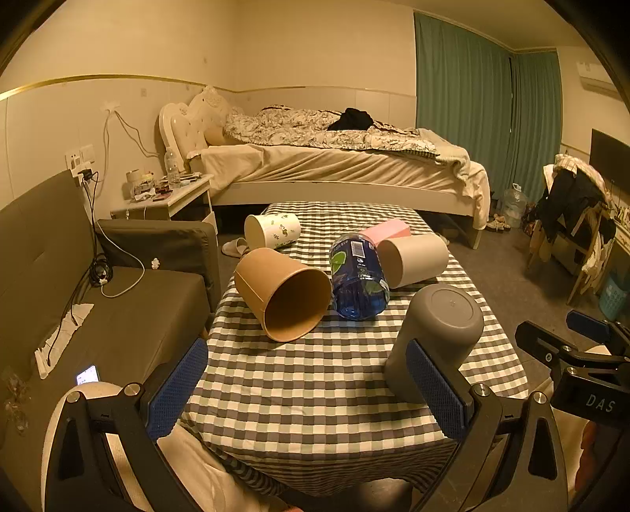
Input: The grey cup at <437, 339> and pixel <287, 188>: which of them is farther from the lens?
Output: Depth comparison of the grey cup at <437, 339> and pixel <287, 188>: the farther is pixel <287, 188>.
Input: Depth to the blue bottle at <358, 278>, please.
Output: Measured from the camera, the blue bottle at <358, 278> is 25.6 cm away.
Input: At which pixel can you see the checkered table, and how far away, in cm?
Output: <315, 378>, 22.3 cm
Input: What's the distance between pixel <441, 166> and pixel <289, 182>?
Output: In the real scene, pixel <441, 166> and pixel <289, 182> are separated by 91.5 cm, point to point.
